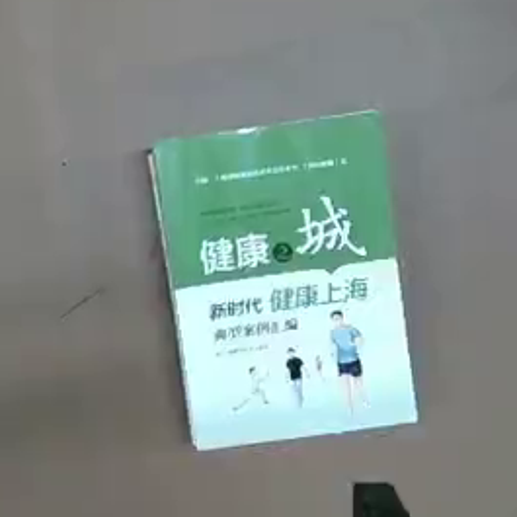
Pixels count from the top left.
| the book at (274, 211) distance to camera | 57.4 cm |
| the book at (274, 211) measured width | 17.5 cm |
